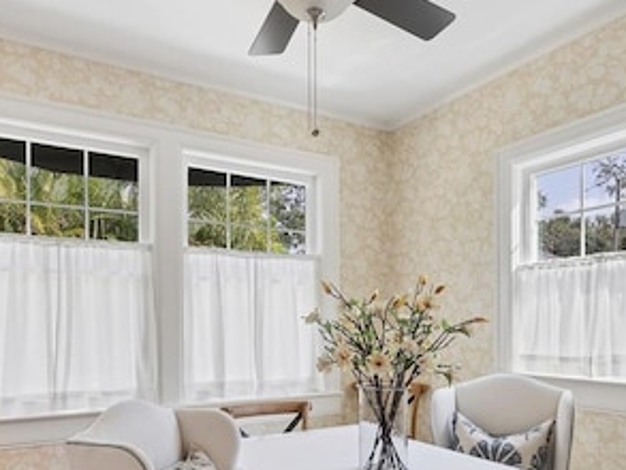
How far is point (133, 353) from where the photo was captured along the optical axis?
3181 millimetres

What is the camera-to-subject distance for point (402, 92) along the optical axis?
12.5 feet

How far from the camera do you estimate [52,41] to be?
10.4ft

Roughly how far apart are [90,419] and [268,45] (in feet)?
6.92

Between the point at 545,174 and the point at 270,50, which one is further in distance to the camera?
the point at 545,174

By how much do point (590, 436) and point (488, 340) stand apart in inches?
32.4

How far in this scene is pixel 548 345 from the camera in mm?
2953

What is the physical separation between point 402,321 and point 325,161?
237 centimetres

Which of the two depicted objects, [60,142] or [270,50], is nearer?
[270,50]

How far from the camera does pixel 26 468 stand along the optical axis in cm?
278

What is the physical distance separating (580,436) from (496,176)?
1540 millimetres

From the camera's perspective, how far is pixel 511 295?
10.5 feet

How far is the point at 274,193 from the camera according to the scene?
12.9 feet

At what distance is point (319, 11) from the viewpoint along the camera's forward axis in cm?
183

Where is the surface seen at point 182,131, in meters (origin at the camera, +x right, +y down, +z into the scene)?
(-0.77, -0.59, 3.51)

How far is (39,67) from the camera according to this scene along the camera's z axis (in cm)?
317

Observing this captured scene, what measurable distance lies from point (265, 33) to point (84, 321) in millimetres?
1808

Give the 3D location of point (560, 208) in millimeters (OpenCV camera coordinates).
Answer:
(1363, -127, 3088)

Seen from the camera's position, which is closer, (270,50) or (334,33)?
(270,50)

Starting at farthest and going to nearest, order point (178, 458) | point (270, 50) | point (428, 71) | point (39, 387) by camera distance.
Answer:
1. point (428, 71)
2. point (39, 387)
3. point (270, 50)
4. point (178, 458)

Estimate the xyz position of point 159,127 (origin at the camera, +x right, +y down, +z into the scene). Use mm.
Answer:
(-889, -598, 3438)

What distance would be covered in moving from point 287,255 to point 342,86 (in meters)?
1.13

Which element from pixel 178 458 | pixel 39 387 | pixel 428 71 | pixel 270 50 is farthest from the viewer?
pixel 428 71
